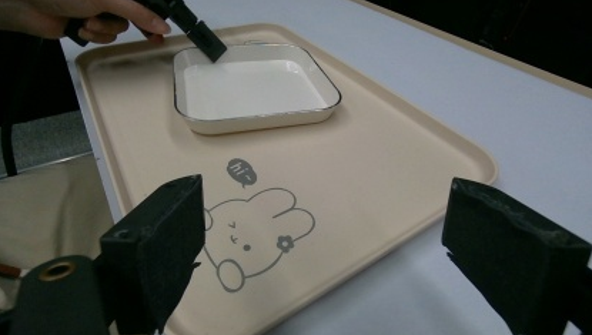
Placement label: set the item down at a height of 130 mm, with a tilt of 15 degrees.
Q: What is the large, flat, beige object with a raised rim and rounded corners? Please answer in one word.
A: Tray
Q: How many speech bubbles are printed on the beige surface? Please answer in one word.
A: One
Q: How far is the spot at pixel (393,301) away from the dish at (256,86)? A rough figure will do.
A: 10 inches
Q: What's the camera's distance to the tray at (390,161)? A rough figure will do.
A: 10 inches
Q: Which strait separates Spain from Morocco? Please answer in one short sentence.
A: The Strait of Gibraltar separates Spain from Morocco.
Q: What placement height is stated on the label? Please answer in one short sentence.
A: The stated placement height is 130 mm.
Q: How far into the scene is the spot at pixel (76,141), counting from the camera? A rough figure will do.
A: 41 inches
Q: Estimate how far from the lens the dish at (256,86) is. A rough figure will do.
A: 13 inches
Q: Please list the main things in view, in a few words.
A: Tray, white dish, hand, black grippers, table
